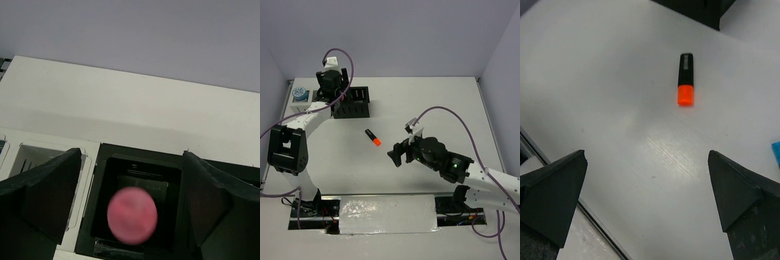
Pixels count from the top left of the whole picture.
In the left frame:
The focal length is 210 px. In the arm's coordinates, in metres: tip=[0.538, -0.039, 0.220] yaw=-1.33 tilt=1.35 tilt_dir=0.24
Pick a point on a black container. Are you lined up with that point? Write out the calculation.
Black container: pixel (97, 208)
Spot straight below the gripper: (133, 200)
Error right in the image ≈ -0.034 m
Error up in the image ≈ -0.028 m
Image right, in the arm's axes = (cos(yaw), sin(yaw)) = (cos(-1.33), sin(-1.33)) = (0.238, -0.971)
Image up, in the arm's axes = (-sin(yaw), cos(yaw)) = (0.971, 0.238)
Move = error right × image right + error up × image up = -0.034 × (0.238, -0.971) + (-0.028) × (0.971, 0.238) = (-0.035, 0.026) m
Goal = tip + move = (0.538, -0.039) + (-0.035, 0.026) = (0.503, -0.013) m
Distance to move = √((-0.035)² + 0.026²) = 0.044 m
Lined up (within 0.02 m)? 0.044 ≥ 0.02, so no
